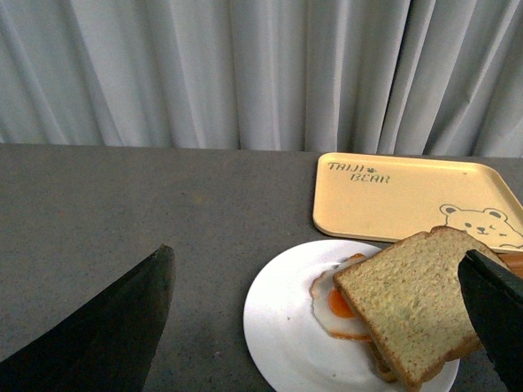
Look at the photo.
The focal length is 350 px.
How far must the end effector travel sideways and vertically to aim directly at the egg? Use meters. Use signs: + is right and up.

(0.041, -0.216)

How much further along its pointing direction must the tool tip go to reach the level of the plate at pixel (294,352)? Use meters.

0.129

What is the vertical displacement of the plate at pixel (294,352) from the gripper axis in the end effector's frame? Use meters. Use signs: + is up.

-0.231

